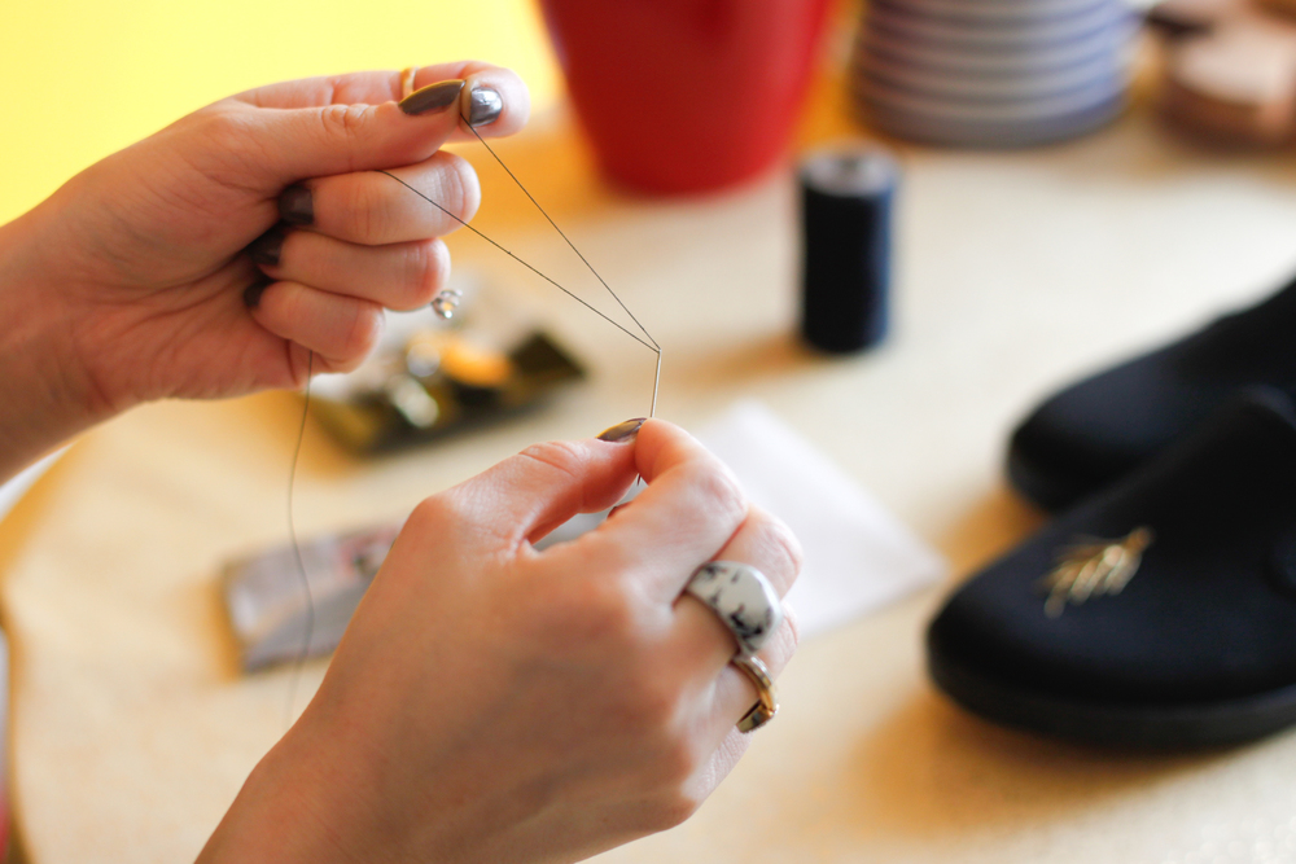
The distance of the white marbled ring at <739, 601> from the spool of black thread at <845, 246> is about 26.6 cm.
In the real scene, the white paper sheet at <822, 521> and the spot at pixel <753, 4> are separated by 24.4 cm, point to point.
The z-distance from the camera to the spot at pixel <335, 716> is 31.1 cm.
